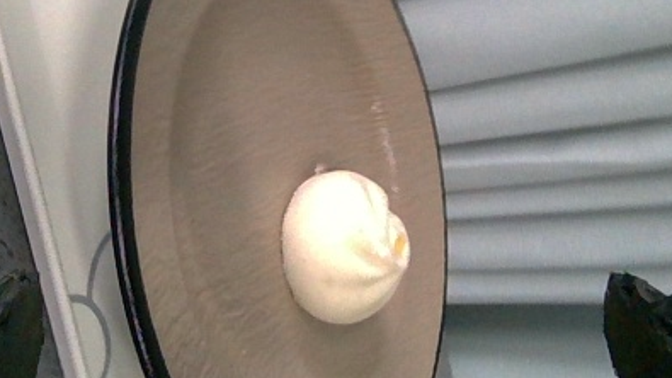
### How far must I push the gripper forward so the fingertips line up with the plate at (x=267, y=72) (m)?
approximately 0.159 m

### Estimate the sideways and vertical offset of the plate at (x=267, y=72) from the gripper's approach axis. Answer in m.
0.004 m left, 0.036 m down

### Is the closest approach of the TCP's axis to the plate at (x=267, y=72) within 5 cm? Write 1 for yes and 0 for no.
1

